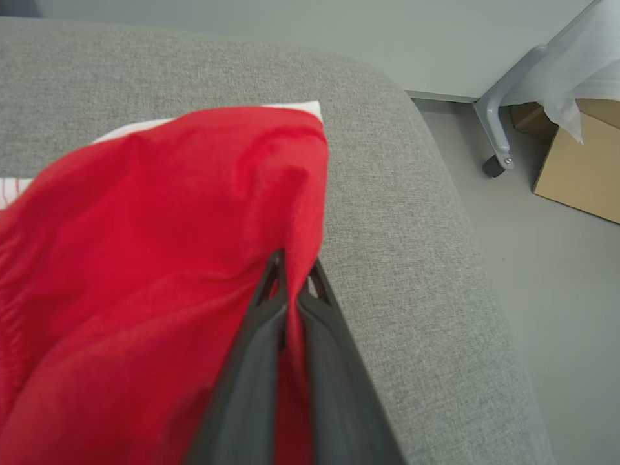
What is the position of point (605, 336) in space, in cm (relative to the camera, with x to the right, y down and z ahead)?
(61.7, 21.8, 69.5)

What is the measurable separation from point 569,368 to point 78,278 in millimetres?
831

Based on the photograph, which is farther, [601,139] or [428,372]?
[601,139]

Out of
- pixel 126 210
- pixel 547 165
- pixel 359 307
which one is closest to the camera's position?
pixel 126 210

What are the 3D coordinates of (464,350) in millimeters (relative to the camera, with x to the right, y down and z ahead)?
(80, 62, 173)

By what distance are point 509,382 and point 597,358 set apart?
701mm

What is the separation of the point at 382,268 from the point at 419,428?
75mm

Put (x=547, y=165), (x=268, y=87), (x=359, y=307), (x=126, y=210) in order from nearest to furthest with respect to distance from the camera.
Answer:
(x=126, y=210) < (x=359, y=307) < (x=268, y=87) < (x=547, y=165)

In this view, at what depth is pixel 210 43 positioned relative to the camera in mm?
187

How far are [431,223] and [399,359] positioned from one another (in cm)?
8.5

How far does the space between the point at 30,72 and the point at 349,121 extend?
172 mm

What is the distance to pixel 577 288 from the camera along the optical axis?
719 millimetres

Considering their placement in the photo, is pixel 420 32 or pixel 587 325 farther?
pixel 587 325

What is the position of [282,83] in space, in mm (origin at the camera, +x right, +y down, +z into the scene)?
(-17, -92, 194)

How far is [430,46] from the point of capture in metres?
0.59

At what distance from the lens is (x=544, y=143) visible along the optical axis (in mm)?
866

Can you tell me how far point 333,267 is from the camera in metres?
0.16

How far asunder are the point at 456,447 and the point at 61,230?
198 mm

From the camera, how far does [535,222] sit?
753 millimetres

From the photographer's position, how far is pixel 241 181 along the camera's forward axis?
0.434ft

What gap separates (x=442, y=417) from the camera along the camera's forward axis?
0.505ft

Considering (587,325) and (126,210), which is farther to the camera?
(587,325)

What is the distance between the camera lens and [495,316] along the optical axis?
19.5cm
